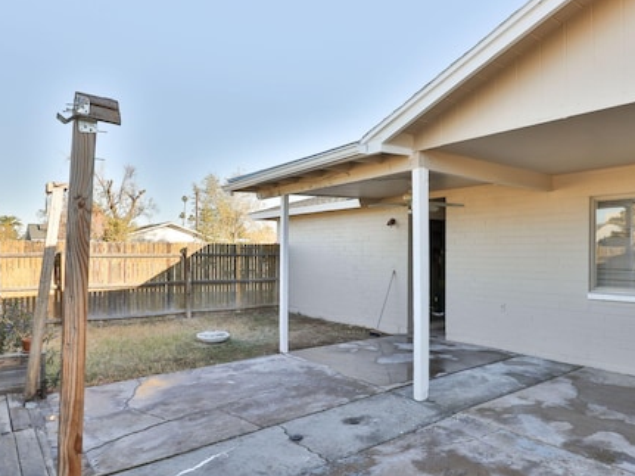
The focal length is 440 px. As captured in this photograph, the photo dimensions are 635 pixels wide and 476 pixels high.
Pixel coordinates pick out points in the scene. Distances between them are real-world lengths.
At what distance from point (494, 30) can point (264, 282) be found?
955 cm

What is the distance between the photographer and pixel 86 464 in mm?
3426

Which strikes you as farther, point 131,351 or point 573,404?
point 131,351

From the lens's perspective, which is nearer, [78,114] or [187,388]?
[78,114]

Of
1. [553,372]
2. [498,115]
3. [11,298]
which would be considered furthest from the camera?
[11,298]

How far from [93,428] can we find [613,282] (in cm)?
633

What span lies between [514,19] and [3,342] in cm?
636

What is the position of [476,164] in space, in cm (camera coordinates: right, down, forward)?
(193, -89, 510)

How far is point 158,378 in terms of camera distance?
229 inches

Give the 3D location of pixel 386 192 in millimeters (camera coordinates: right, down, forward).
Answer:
(1293, -829, 7930)

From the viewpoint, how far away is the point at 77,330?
2223 mm

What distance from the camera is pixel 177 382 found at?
558 cm

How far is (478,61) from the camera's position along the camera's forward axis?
3.75 meters

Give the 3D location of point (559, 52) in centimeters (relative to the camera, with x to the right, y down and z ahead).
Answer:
(199, -153, 344)

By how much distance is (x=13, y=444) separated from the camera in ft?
12.3

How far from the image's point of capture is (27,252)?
9.89 meters

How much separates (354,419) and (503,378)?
229 centimetres

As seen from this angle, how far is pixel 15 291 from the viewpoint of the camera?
9.68m

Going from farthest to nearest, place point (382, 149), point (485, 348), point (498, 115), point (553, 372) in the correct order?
point (485, 348) > point (553, 372) > point (382, 149) > point (498, 115)

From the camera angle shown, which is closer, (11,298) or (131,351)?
(131,351)

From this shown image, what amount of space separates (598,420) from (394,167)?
332 cm

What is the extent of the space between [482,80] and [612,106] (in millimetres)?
1220

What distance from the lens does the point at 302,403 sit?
4.61 m
